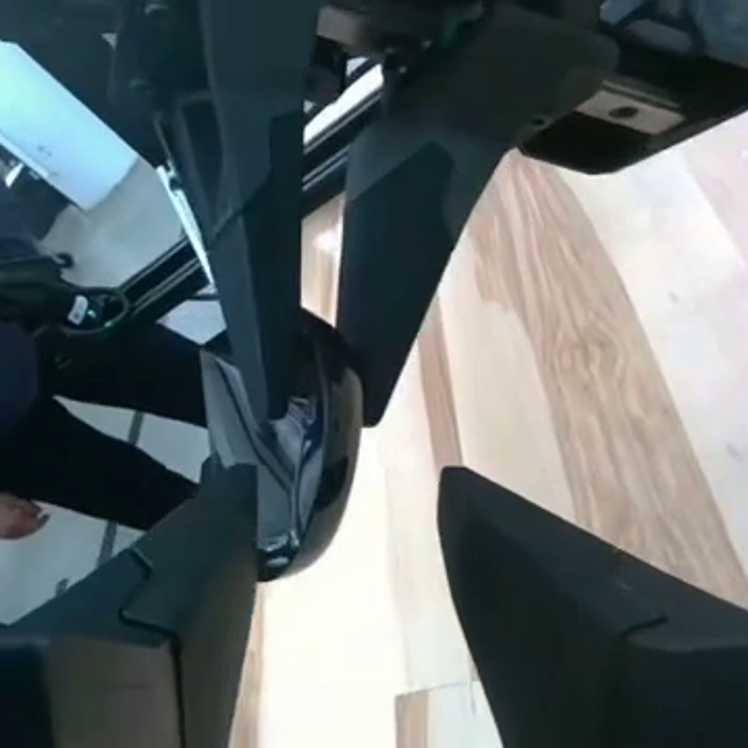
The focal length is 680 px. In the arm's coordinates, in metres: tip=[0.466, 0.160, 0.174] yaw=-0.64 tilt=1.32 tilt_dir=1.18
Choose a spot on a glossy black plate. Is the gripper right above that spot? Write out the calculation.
Glossy black plate: at (306, 468)
Where the gripper would land: below the picture
Offset right in the picture ≈ -0.009 m
Offset up in the picture ≈ 0.010 m
Picture right, in the arm's axes = (cos(yaw), sin(yaw)) = (cos(-0.64), sin(-0.64)) = (0.802, -0.597)
Picture up, in the arm's axes = (-sin(yaw), cos(yaw)) = (0.597, 0.802)
Move = offset right × picture right + offset up × picture up = -0.009 × (0.802, -0.597) + 0.010 × (0.597, 0.802) = (-0.001, 0.013) m
Target = tip + move = (0.466, 0.160) + (-0.001, 0.013) = (0.465, 0.173) m
Distance to move = √((-0.001)² + 0.013²) = 0.013 m
Lined up (within 0.02 m)? 0.013 < 0.02, so yes
